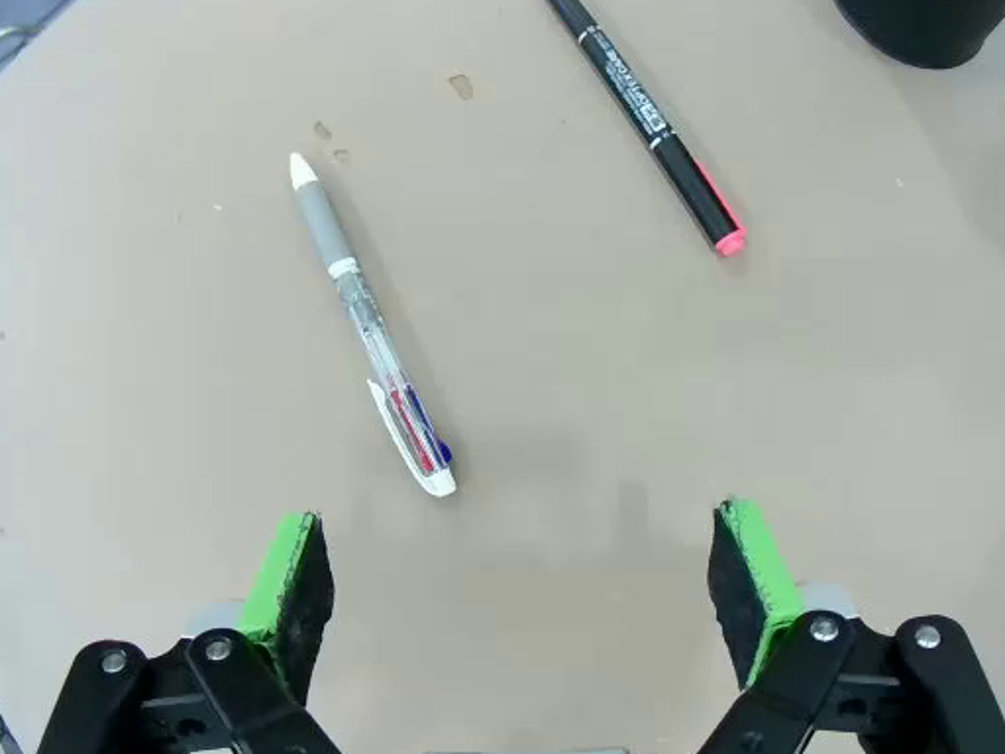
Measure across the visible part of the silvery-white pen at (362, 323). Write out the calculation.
True size ~ 13.4 cm
Edge pixels: (291, 174), (445, 495)
Size in the image = sqrt((445 - 291)**2 + (495 - 174)**2) = 356 px
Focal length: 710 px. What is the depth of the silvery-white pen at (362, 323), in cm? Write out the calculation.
Depth = focal length * true size / size in the image = 710 * 13.4 / 356 = 26.7 cm
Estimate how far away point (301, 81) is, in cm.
27.7
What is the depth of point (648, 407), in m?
0.243
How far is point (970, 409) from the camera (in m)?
0.224
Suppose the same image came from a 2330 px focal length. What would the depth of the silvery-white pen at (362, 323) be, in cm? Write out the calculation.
Depth = focal length * true size / size in the image = 2330 * 13.4 / 356 = 87.7 cm
